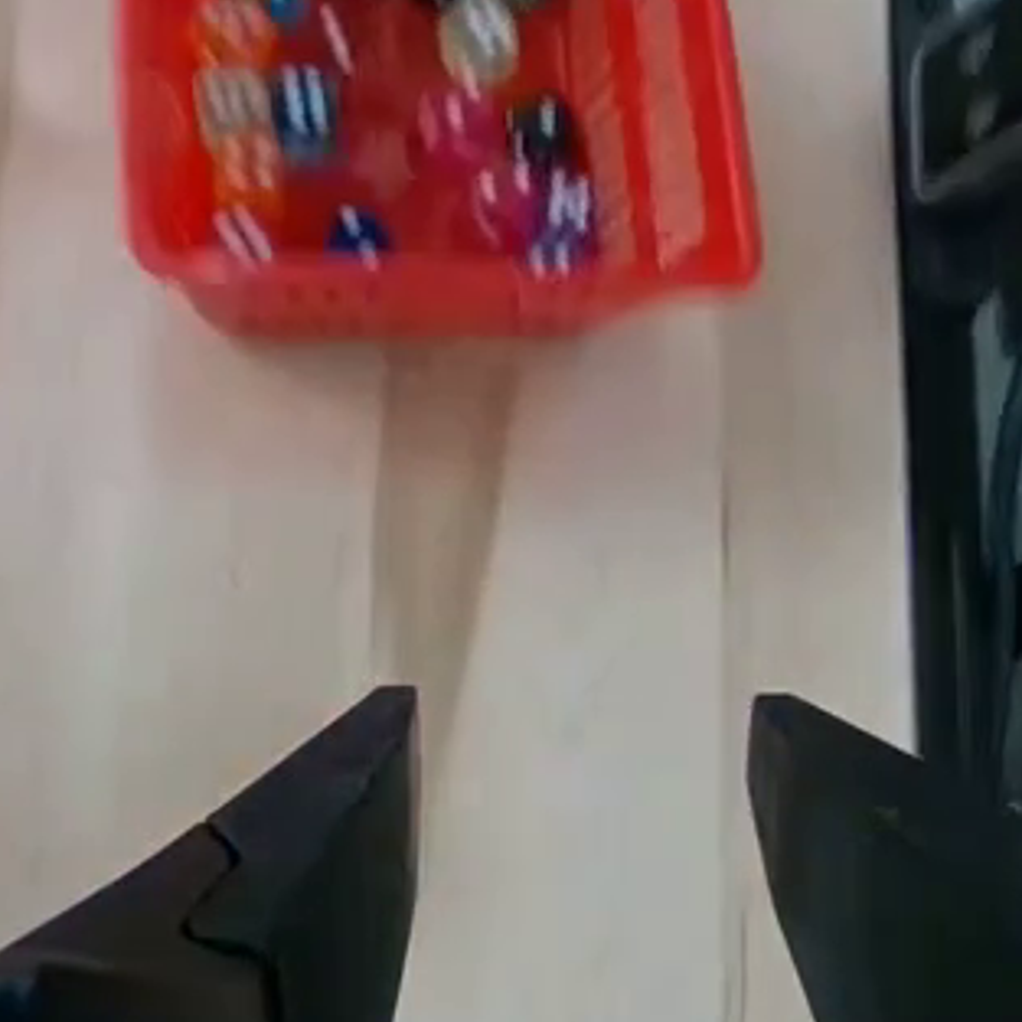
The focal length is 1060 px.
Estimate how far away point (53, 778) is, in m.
0.208
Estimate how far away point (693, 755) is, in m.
0.243
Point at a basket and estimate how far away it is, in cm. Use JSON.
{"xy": [429, 135], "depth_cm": 23.9}
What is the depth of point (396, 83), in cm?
23.9
